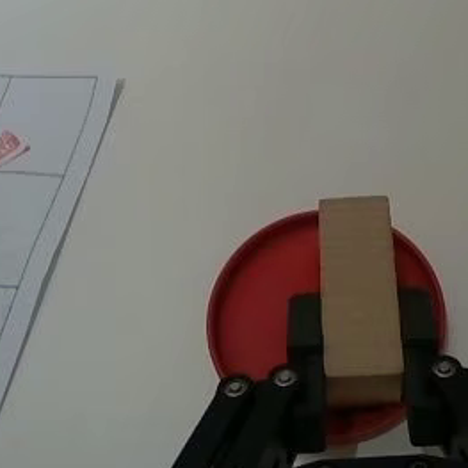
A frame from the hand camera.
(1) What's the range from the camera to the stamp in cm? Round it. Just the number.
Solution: 17
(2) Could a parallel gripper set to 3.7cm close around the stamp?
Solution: Yes
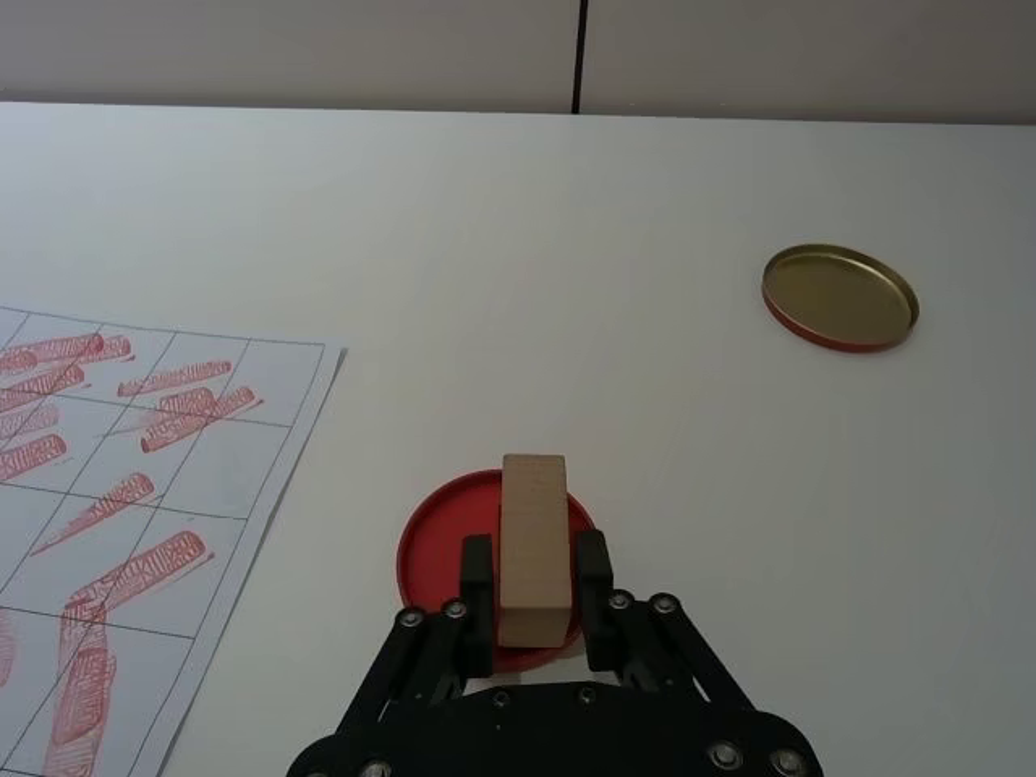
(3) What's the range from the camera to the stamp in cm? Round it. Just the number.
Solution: 16
